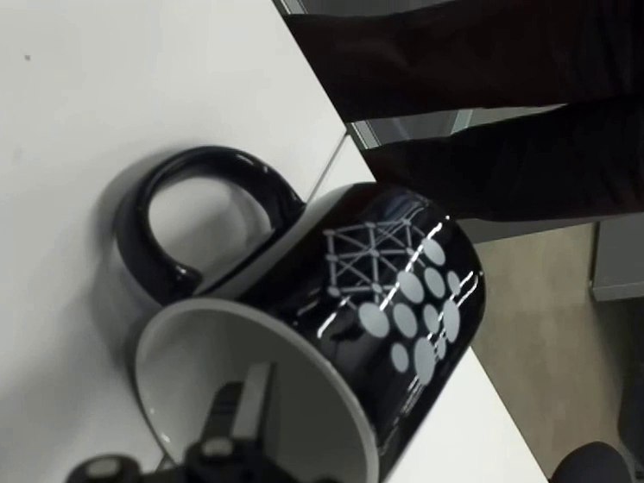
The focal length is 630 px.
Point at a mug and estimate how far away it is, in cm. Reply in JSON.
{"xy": [359, 313], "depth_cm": 16.4}
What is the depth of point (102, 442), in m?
0.192
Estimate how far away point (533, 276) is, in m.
3.089
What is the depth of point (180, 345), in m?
0.201
